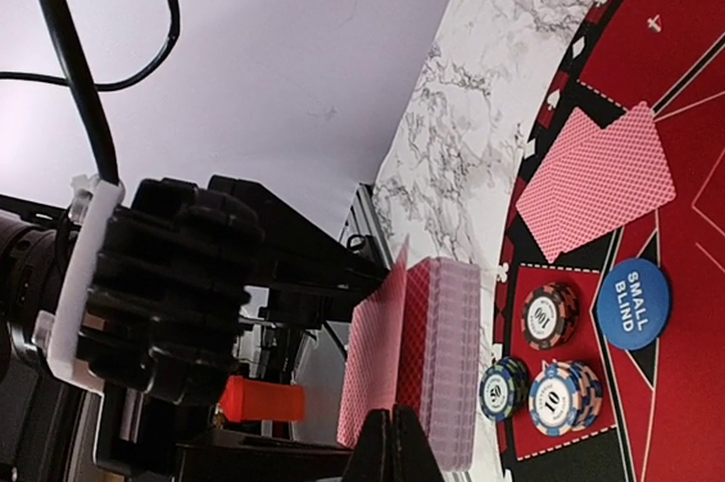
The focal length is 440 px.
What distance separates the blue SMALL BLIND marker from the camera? ~20.3cm
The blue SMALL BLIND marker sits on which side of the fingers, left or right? right
